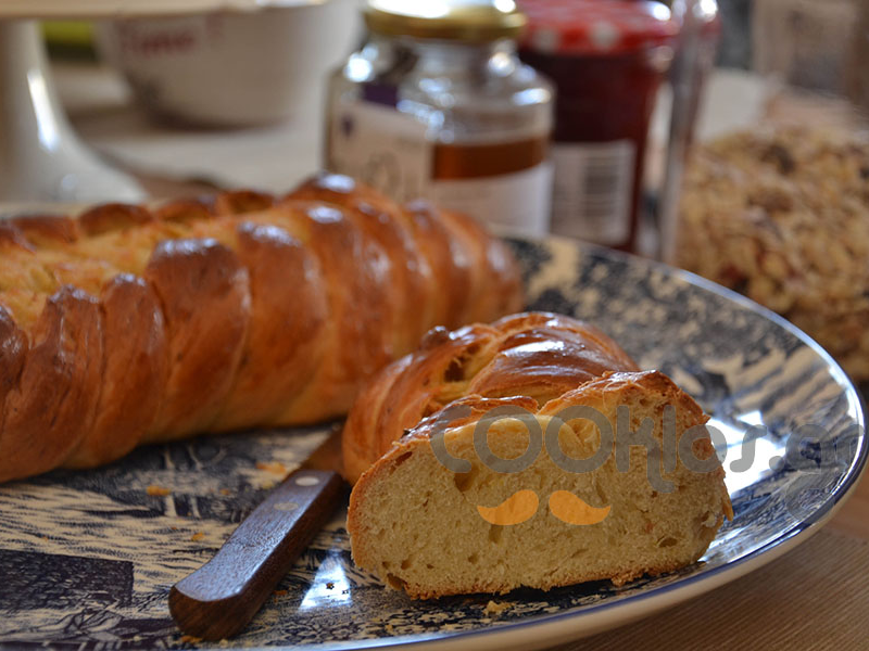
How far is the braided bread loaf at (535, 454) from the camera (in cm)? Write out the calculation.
Opposite edges: (341, 459), (719, 459)
Real span ~ 11.3 cm
Apparent span = 719 - 341 = 378 px
Focal length ~ 2270 px
Distance from the camera = focal length * real span / apparent span = 2270 * 11.3 / 378 = 67.9 cm
